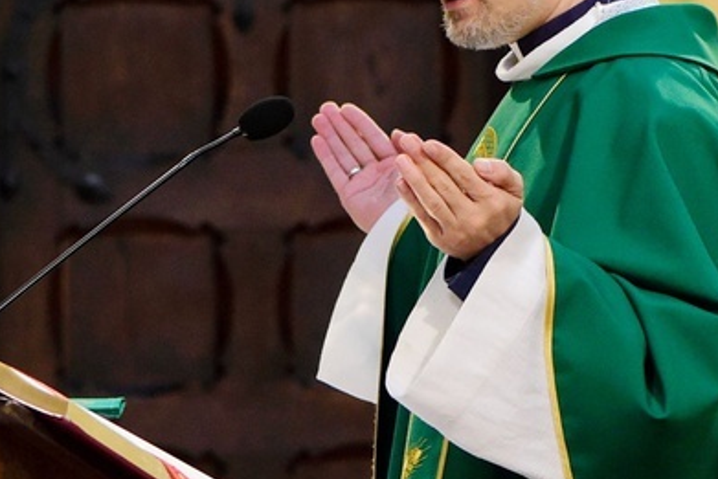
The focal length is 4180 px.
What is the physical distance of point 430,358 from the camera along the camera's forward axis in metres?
4.64

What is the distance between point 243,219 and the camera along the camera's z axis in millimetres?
11387

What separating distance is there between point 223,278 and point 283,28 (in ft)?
2.33

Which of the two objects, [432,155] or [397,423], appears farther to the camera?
[397,423]

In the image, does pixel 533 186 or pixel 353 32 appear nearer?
pixel 533 186

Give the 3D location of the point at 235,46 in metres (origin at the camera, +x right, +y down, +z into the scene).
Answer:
(-0.34, -0.53, 11.40)

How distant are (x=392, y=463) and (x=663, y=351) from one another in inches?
40.8

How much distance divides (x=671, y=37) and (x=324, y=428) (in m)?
6.18

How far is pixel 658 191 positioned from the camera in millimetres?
4792

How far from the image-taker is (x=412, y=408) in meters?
4.69

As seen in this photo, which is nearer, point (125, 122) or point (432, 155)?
point (432, 155)

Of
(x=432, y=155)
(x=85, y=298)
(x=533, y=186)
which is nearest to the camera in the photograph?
(x=432, y=155)

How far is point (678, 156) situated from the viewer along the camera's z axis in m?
4.92

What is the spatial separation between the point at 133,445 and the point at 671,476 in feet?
2.90

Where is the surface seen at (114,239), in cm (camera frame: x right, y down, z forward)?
(-66, 0, 1134)

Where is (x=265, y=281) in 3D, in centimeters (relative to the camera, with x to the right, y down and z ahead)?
(-25, 11, 1137)

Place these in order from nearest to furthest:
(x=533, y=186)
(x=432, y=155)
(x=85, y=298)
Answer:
(x=432, y=155) → (x=533, y=186) → (x=85, y=298)

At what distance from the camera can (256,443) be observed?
11.4 metres

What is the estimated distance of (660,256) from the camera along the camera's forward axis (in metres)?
4.71

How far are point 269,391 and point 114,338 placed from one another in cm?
44

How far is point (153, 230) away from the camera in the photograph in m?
11.3

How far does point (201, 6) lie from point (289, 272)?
766 mm

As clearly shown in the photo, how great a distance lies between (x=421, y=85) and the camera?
11472 millimetres
